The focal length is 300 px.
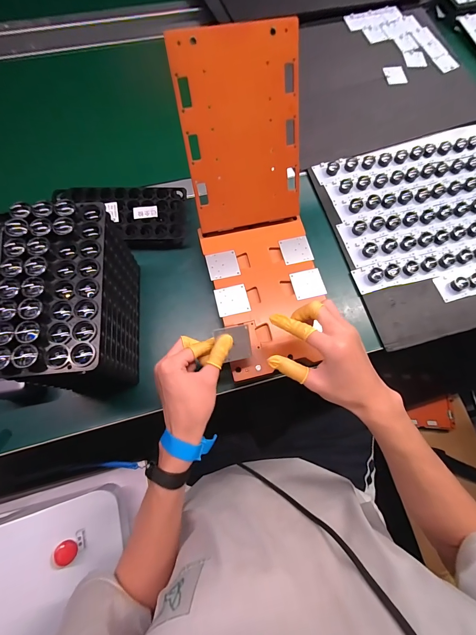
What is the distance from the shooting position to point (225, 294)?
45.2 cm

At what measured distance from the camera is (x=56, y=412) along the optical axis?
16.88 inches

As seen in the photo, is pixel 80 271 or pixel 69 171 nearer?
pixel 80 271

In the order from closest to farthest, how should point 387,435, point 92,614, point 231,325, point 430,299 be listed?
point 92,614, point 387,435, point 231,325, point 430,299

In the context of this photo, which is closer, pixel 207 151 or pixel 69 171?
pixel 207 151

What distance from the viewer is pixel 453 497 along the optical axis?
34.4 centimetres

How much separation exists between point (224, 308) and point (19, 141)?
0.74 metres

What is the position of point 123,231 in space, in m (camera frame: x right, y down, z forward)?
(-0.181, -0.135, 0.474)

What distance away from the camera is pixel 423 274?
50.3 centimetres

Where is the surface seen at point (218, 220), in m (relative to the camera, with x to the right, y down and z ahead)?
(-0.030, -0.148, 0.460)

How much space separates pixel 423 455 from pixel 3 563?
538 mm

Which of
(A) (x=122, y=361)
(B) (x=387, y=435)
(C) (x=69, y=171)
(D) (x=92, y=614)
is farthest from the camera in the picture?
(C) (x=69, y=171)

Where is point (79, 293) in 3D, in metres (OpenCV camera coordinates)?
(-0.168, -0.025, 0.319)

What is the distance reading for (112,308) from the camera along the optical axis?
35.5cm

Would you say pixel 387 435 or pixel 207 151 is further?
pixel 207 151

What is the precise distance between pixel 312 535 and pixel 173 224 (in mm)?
444

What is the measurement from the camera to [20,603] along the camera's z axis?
38.2 cm

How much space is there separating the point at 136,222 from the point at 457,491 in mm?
566

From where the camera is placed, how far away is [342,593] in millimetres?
218

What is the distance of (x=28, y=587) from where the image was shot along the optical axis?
392 mm

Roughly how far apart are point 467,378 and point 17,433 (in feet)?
4.63

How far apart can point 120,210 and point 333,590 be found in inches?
20.84

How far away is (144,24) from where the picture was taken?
689mm
